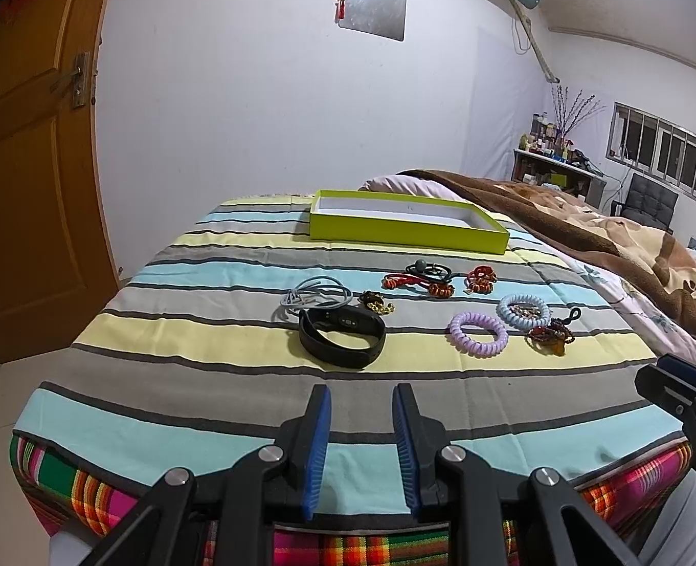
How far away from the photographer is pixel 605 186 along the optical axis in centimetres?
185.5

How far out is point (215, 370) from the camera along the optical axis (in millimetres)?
191

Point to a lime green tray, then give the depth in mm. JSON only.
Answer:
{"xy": [406, 222], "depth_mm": 392}

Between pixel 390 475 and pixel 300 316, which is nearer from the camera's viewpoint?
pixel 390 475

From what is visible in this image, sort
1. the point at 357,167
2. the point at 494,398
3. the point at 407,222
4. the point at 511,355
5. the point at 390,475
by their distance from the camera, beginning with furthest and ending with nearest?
the point at 357,167 → the point at 407,222 → the point at 511,355 → the point at 494,398 → the point at 390,475

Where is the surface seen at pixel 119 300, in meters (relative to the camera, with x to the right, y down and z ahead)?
(-0.230, 0.011, 0.254)

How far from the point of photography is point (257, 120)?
119.8 centimetres

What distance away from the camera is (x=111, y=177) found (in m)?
0.96

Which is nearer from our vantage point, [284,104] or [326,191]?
[326,191]

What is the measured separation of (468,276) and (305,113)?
127.6 cm

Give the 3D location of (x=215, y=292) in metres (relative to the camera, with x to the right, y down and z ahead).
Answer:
(-0.125, 0.007, 0.277)

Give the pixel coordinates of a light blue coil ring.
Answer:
(523, 311)

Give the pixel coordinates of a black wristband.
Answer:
(342, 336)

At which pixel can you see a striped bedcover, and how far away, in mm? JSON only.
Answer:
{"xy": [211, 339], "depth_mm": 219}

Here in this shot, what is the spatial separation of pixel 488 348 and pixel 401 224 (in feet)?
0.71

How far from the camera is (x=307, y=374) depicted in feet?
0.64

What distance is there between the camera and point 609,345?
9.19 inches

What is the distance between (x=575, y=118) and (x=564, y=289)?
2715mm

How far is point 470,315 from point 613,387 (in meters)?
0.15

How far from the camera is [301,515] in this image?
0.06m

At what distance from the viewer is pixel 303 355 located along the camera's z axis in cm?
21.2

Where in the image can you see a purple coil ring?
(478,332)
